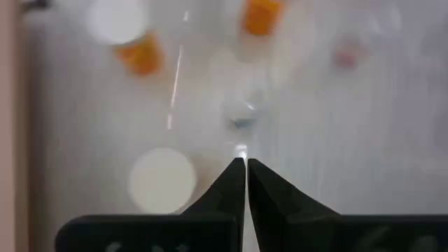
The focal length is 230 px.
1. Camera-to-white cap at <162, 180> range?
roughly 156 millimetres
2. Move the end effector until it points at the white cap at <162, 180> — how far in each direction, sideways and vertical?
left 54 millimetres, down 31 millimetres
